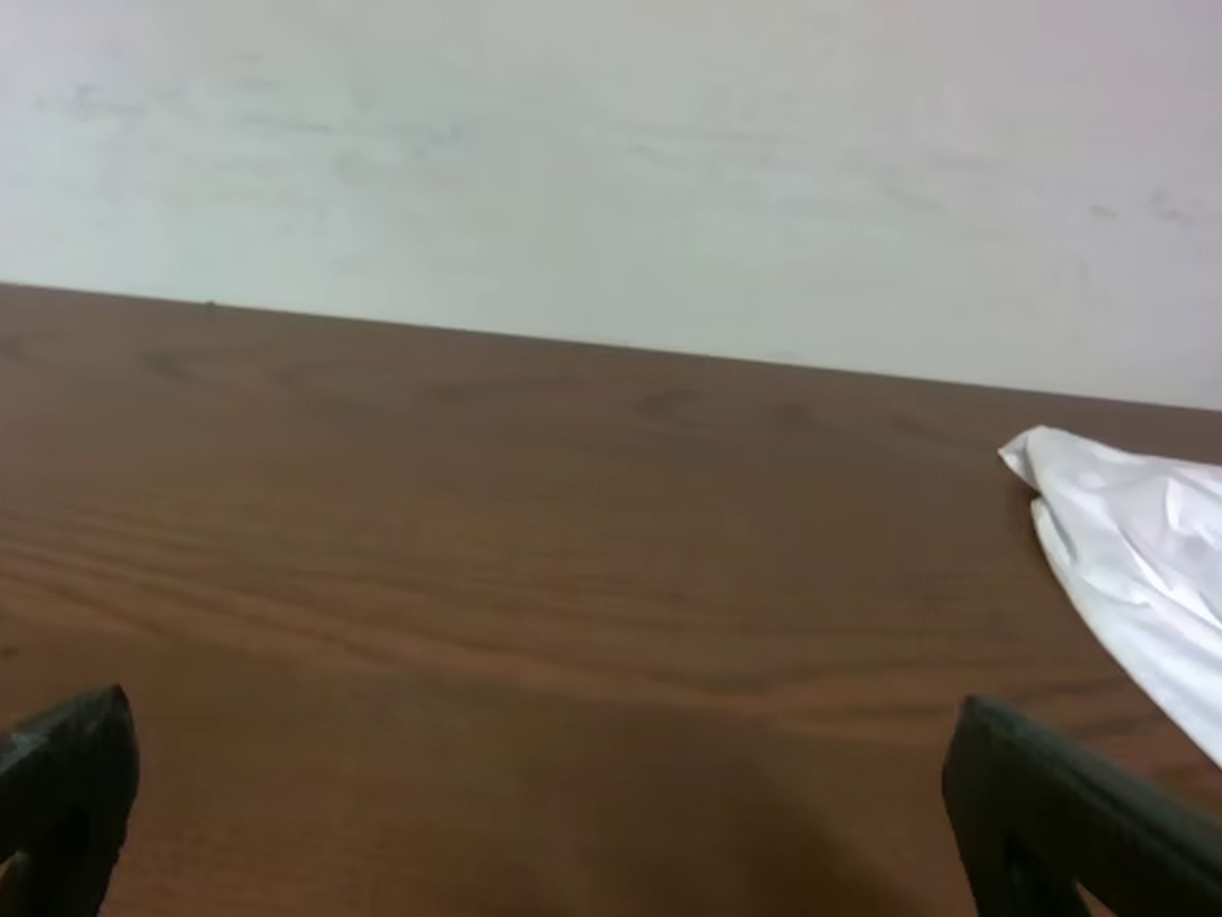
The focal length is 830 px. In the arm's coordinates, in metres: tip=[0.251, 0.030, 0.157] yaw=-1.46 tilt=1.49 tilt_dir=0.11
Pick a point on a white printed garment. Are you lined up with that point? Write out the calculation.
White printed garment: pixel (1213, 587)
Spot straight below the gripper: below the image
Error right in the image ~ 0.317 m
Error up in the image ~ 0.242 m
Image right, in the arm's axes = (cos(yaw), sin(yaw)) = (cos(-1.46), sin(-1.46)) = (0.111, -0.994)
Image up, in the arm's axes = (-sin(yaw), cos(yaw)) = (0.994, 0.111)
Move = error right * image right + error up * image up = 0.317 * (0.111, -0.994) + 0.242 * (0.994, 0.111) = (0.276, -0.288) m
Goal = tip + move = (0.251, 0.030) + (0.276, -0.288) = (0.527, -0.258) m
Distance to move = sqrt(0.276**2 + (-0.288)**2) = 0.399 m
Lined up (within 0.02 m)? 0.399 >= 0.02, so no
